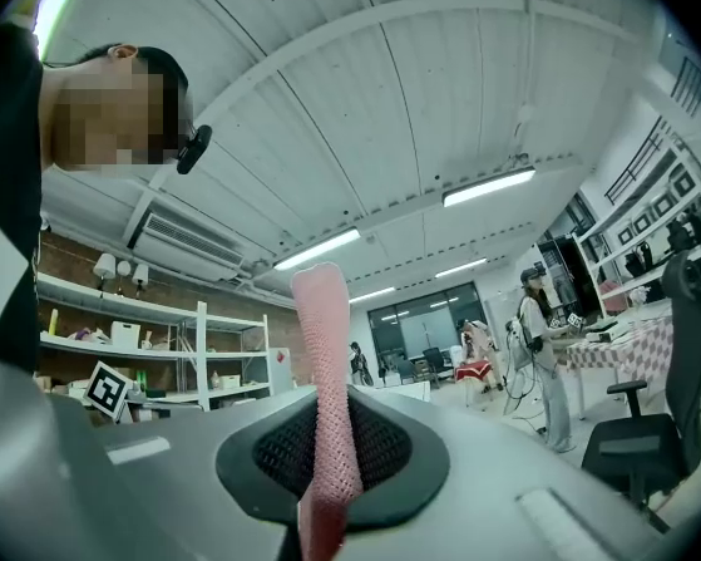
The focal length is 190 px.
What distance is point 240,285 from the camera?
2704mm

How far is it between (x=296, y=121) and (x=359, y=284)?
353.9 cm

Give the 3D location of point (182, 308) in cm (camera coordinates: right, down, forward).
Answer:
(-229.2, 35.7, 202.8)

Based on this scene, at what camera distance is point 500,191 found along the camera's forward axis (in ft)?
7.44

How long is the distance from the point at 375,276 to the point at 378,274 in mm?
80

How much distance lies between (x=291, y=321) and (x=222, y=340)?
1.86 m

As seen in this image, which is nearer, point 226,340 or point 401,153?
point 401,153

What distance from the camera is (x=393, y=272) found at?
4133 mm

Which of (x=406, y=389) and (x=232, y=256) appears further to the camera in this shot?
(x=232, y=256)

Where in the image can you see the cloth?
[324, 340]

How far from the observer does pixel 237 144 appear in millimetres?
1230

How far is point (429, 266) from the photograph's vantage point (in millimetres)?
3907

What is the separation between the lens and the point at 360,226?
95.11 inches

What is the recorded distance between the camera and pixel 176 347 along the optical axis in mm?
1724

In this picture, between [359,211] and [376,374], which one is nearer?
[359,211]

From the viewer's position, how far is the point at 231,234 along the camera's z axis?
205.7 cm

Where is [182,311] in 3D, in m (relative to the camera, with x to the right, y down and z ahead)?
(-1.715, 0.306, 1.513)

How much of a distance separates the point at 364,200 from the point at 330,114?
1.06 m
